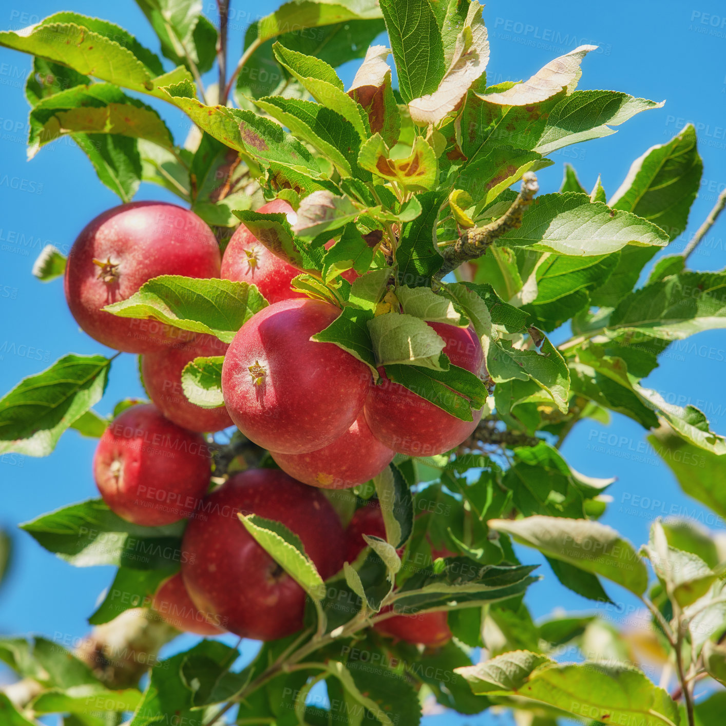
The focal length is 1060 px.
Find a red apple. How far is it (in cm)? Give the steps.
Location: (247, 563)
Endpoints: (222, 622), (293, 479)
Span in the image = √((293 - 222)² + (622 - 479)²) = 160 px
True span ≈ 7.8 cm
Distance from the camera = focal length · true span / span in the image = 1060 · 7.8 / 160 = 51.7 cm
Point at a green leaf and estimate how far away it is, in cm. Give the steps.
Location: (655, 203)
Endpoints: (608, 306), (690, 124)
Span in the image = √((690 - 608)² + (306 - 124)²) = 200 px
True span ≈ 9.5 cm
Distance from the camera = focal length · true span / span in the image = 1060 · 9.5 / 200 = 50.4 cm
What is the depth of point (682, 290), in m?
0.503
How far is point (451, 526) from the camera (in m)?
0.551
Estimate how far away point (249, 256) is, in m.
0.416
